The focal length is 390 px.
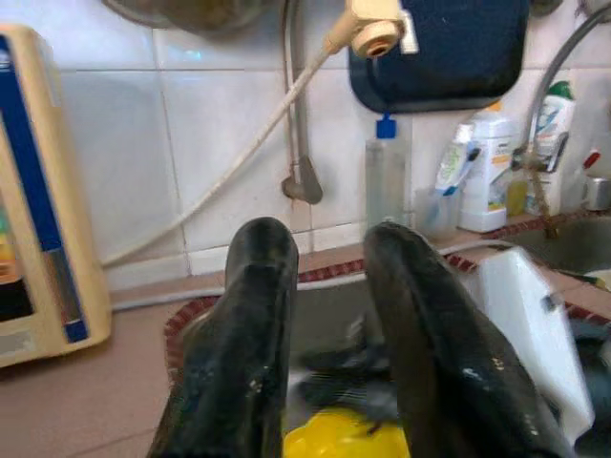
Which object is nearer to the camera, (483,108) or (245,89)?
(245,89)

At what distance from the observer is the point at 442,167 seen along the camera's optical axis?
626 millimetres

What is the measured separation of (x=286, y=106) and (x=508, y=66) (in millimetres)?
384

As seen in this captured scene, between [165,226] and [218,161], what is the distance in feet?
0.361

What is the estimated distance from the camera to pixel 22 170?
28.6 centimetres

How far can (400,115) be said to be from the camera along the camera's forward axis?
1.985 ft

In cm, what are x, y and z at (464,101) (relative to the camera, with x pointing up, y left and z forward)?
(20.4, -24.7, 59.9)

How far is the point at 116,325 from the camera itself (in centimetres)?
40.8

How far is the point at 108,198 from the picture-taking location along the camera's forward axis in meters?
0.461

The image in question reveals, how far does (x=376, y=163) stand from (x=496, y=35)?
0.273 meters

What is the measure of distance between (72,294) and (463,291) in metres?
0.343

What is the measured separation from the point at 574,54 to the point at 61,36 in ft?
2.730

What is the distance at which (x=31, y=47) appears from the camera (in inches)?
10.97

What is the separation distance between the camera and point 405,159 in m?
0.576

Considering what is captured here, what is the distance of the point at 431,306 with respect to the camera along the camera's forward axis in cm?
6.6

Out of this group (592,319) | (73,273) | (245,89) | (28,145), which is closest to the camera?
(28,145)

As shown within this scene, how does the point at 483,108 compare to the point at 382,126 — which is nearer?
the point at 382,126

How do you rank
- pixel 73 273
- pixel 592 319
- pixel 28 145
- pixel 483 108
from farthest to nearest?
pixel 483 108 → pixel 592 319 → pixel 73 273 → pixel 28 145

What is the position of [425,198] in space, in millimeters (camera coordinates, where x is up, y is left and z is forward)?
(51, -191, 621)

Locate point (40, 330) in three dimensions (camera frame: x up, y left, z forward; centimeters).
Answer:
(-8.3, 22.3, 31.3)

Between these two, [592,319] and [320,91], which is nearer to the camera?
[592,319]

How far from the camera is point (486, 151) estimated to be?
23.97 inches

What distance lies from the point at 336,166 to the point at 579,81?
20.98 inches
